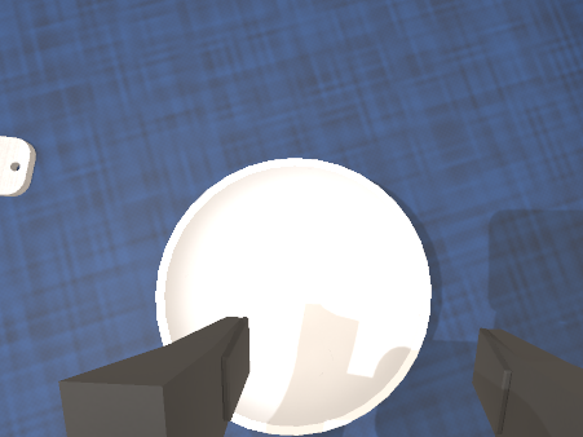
1. How far back from the lens is the bowl @ 301,290, in cm? No need to be exact. Leave out the unit.
18
2. Quick sanity check: the spot at 277,5 more than 8 centimeters out from the camera? (yes/no)
yes
3. What distance is the spot at 392,5 from the camera at, in cm? No need to be exact. Leave out the unit.
20
4. How far does the spot at 542,170 lie from the point of view of this shot, in cm? No need to be exact. Leave out the unit.
19
5. depth from camera for the spot at 341,151
[cm] No need to be exact. Leave out the unit.
19
